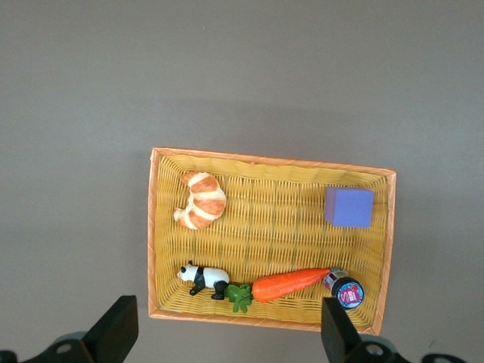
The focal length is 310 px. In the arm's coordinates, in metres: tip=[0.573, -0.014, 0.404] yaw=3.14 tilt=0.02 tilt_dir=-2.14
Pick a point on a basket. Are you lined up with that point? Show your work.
Basket: pixel (272, 230)
Going straight down, the gripper lands at: (240, 216)
Gap right in the image ≈ 0.057 m
Gap up in the image ≈ -0.025 m
Image right, in the arm's axes = (cos(yaw), sin(yaw)) = (cos(3.14), sin(3.14)) = (-1.000, 0.002)
Image up, in the arm's axes = (-sin(yaw), cos(yaw)) = (-0.002, -1.000)
Move = gap right × image right + gap up × image up = 0.057 × (-1.000, 0.002) + (-0.025) × (-0.002, -1.000) = (-0.057, 0.025) m
New position = tip + move = (0.573, -0.014) + (-0.057, 0.025) = (0.516, 0.011) m
Length of the move = √((-0.057)² + 0.025²) = 0.062 m
Lined up (within 0.02 m)? 0.062 ≥ 0.02, so no
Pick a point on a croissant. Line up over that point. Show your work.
Croissant: pixel (208, 200)
Going straight down, the gripper lands at: (240, 216)
Gap right in the image ≈ -0.052 m
Gap up in the image ≈ 0.036 m
Image right, in the arm's axes = (cos(yaw), sin(yaw)) = (cos(3.14), sin(3.14)) = (-1.000, 0.002)
Image up, in the arm's axes = (-sin(yaw), cos(yaw)) = (-0.002, -1.000)
Move = gap right × image right + gap up × image up = -0.052 × (-1.000, 0.002) + 0.036 × (-0.002, -1.000) = (0.052, -0.036) m
New position = tip + move = (0.573, -0.014) + (0.052, -0.036) = (0.625, -0.050) m
Length of the move = √(0.052² + (-0.036)²) = 0.063 m
Lined up to begin with (within 0.02 m)? 0.063 ≥ 0.02, so no
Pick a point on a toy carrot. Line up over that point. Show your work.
Toy carrot: pixel (272, 287)
Going straight down, the gripper lands at: (240, 216)
Gap right in the image ≈ 0.053 m
Gap up in the image ≈ -0.122 m
Image right, in the arm's axes = (cos(yaw), sin(yaw)) = (cos(3.14), sin(3.14)) = (-1.000, 0.002)
Image up, in the arm's axes = (-sin(yaw), cos(yaw)) = (-0.002, -1.000)
Move = gap right × image right + gap up × image up = 0.053 × (-1.000, 0.002) + (-0.122) × (-0.002, -1.000) = (-0.053, 0.122) m
New position = tip + move = (0.573, -0.014) + (-0.053, 0.122) = (0.520, 0.108) m
Length of the move = √((-0.053)² + 0.122²) = 0.133 m
Lined up to begin with (within 0.02 m)? 0.133 ≥ 0.02, so no
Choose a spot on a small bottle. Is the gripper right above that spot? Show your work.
Small bottle: pixel (346, 289)
Going straight down, the gripper lands at: (240, 216)
Gap right in the image ≈ 0.166 m
Gap up in the image ≈ -0.108 m
Image right, in the arm's axes = (cos(yaw), sin(yaw)) = (cos(3.14), sin(3.14)) = (-1.000, 0.002)
Image up, in the arm's axes = (-sin(yaw), cos(yaw)) = (-0.002, -1.000)
Move = gap right × image right + gap up × image up = 0.166 × (-1.000, 0.002) + (-0.108) × (-0.002, -1.000) = (-0.166, 0.108) m
New position = tip + move = (0.573, -0.014) + (-0.166, 0.108) = (0.407, 0.094) m
Length of the move = √((-0.166)² + 0.108²) = 0.198 m
Lined up (within 0.02 m)? 0.198 ≥ 0.02, so no
